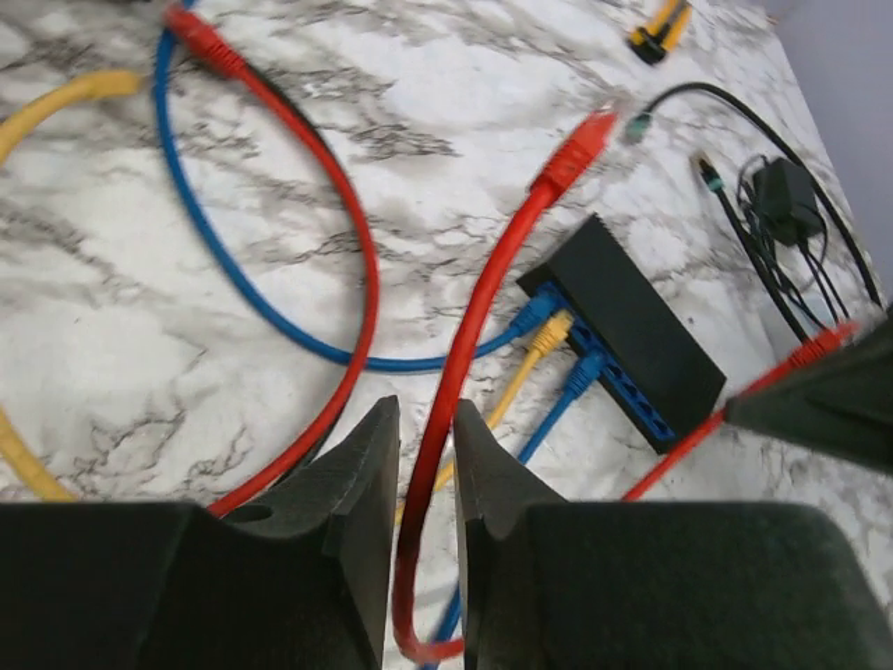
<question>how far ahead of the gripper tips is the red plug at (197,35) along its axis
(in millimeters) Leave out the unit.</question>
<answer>186</answer>
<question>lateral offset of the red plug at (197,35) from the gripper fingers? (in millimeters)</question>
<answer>left 110</answer>
